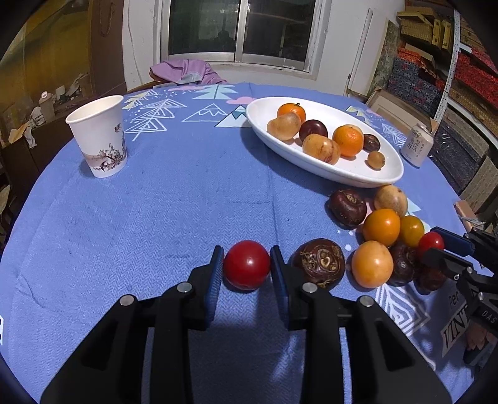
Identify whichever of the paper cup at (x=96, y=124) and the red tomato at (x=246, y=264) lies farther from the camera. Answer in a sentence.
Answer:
That's the paper cup.
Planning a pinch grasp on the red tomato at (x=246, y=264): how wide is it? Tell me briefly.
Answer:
Maybe 1.1 in.
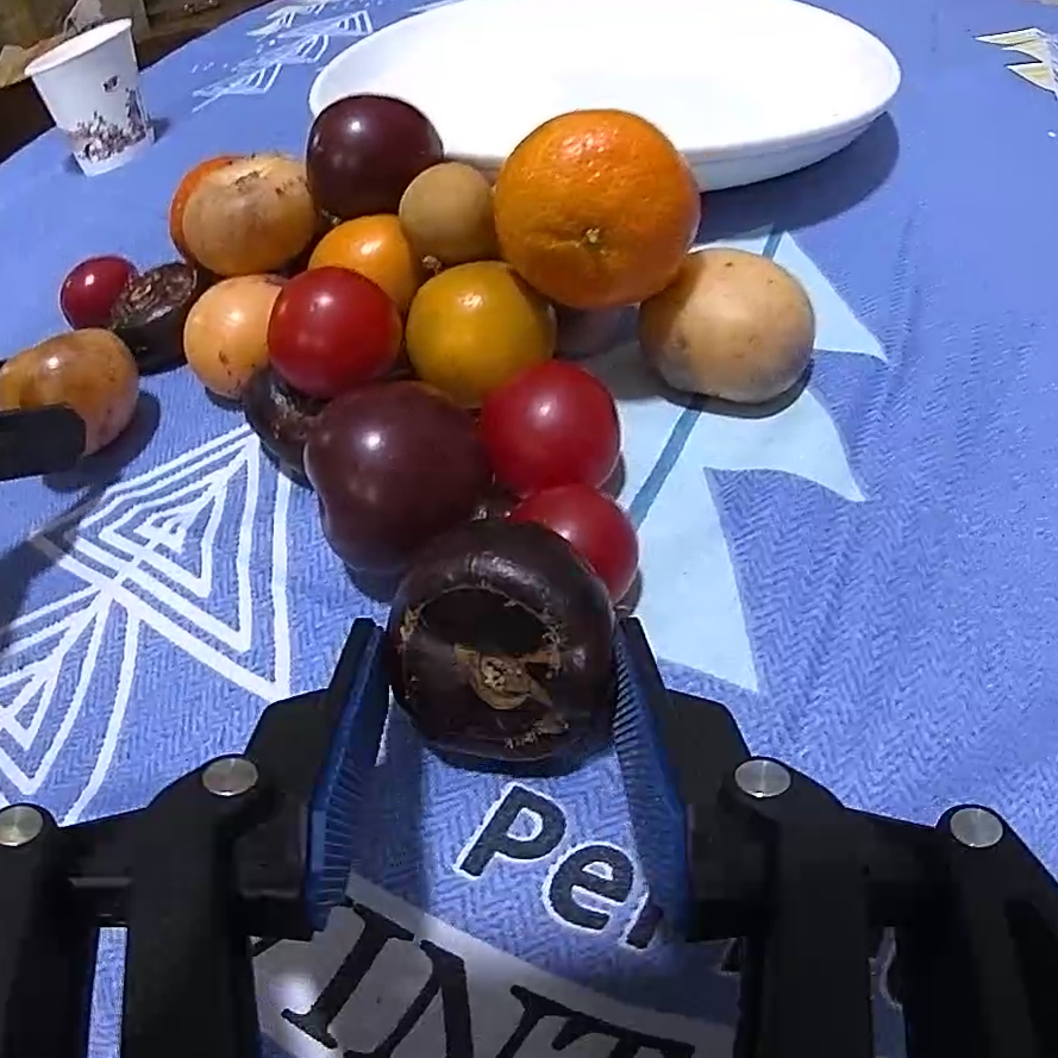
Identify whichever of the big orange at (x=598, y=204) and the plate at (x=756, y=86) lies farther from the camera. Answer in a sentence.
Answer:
That's the plate.
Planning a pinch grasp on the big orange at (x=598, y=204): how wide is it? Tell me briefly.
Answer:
Maybe 1.8 in.
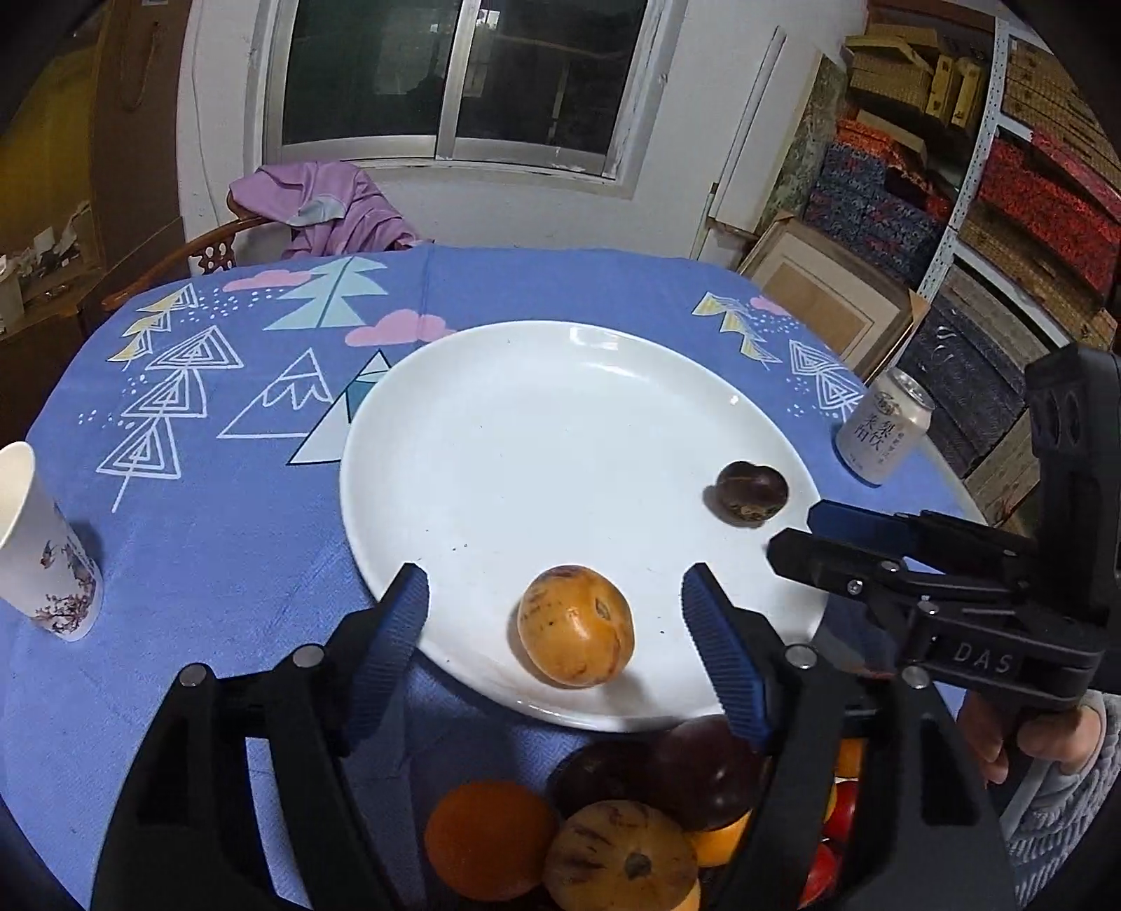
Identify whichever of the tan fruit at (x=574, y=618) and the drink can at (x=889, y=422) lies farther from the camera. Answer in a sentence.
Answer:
That's the drink can.
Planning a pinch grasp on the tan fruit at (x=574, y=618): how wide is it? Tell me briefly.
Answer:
Maybe 1.5 in.
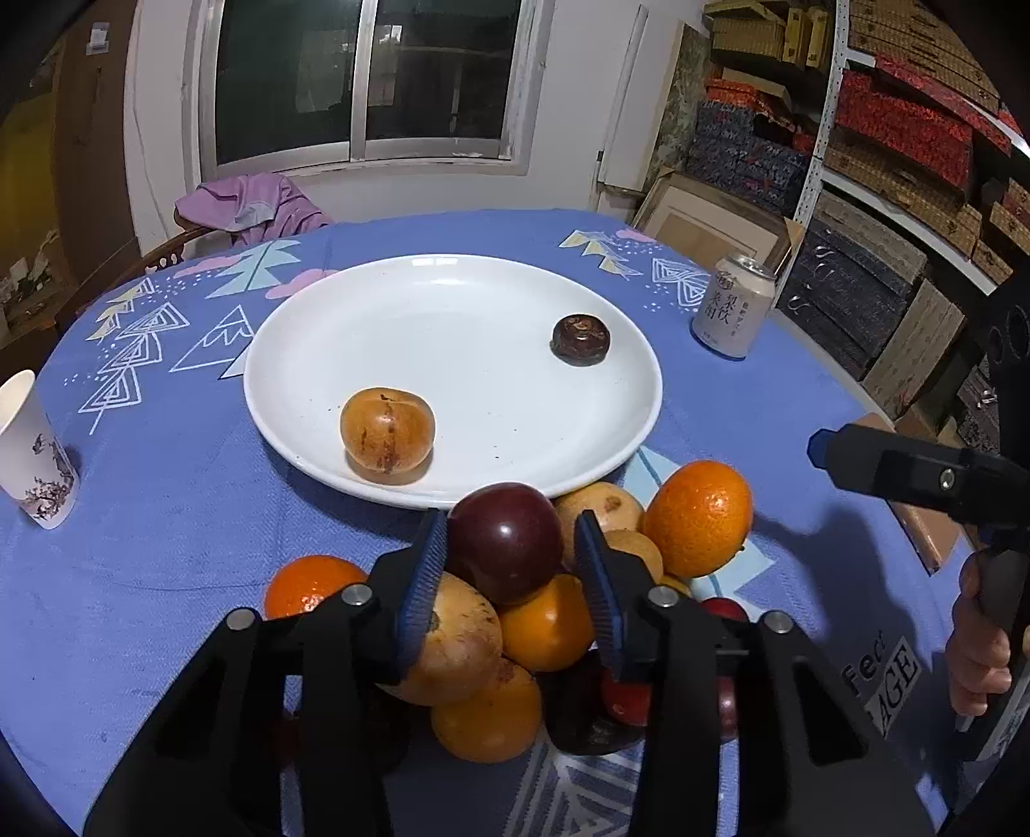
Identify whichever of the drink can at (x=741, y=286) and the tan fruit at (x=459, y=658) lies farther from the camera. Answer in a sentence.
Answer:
That's the drink can.
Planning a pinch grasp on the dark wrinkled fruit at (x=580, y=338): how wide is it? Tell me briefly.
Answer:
Maybe 1.6 in.
